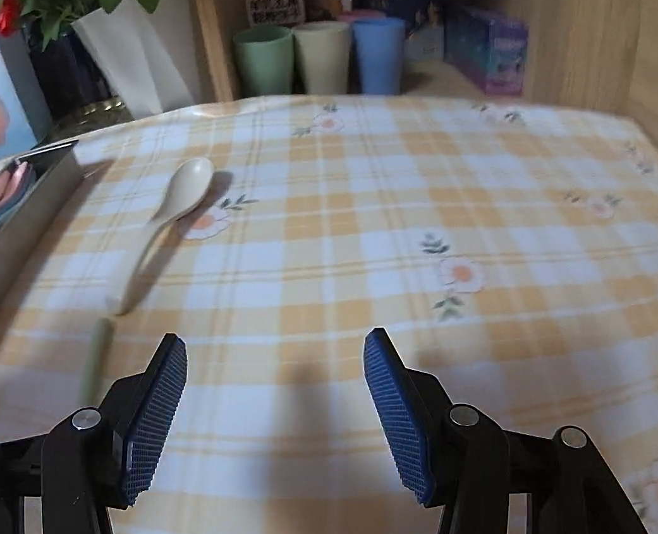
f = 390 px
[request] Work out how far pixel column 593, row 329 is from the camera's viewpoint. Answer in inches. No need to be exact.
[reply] 7 in
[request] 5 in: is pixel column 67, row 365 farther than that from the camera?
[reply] yes
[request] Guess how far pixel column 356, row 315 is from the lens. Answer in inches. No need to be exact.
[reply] 8 in
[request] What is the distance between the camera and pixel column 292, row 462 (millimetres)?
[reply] 148 mm
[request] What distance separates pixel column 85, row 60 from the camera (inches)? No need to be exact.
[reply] 21 in
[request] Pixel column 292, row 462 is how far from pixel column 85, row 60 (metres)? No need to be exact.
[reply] 0.72 m
